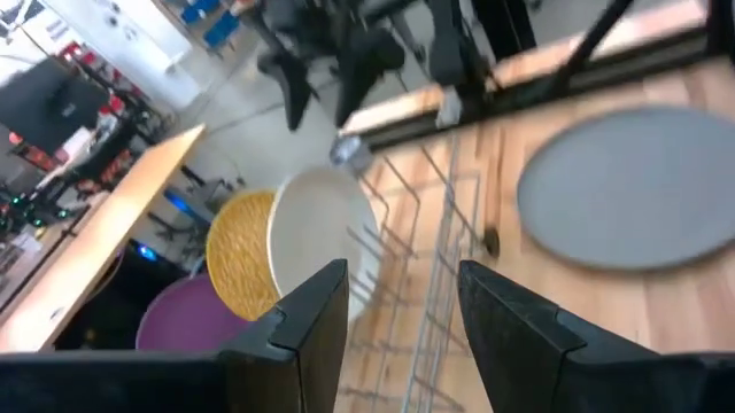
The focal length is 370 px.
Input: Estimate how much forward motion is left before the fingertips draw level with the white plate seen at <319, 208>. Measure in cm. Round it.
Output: Still 39 cm.
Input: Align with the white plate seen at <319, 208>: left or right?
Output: Should be left.
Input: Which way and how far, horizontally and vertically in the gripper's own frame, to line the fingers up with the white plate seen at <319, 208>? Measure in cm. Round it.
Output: It's 8 cm to the left and 12 cm down in the gripper's frame.
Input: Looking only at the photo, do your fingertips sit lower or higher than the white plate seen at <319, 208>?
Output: The fingertips are lower in the photo.
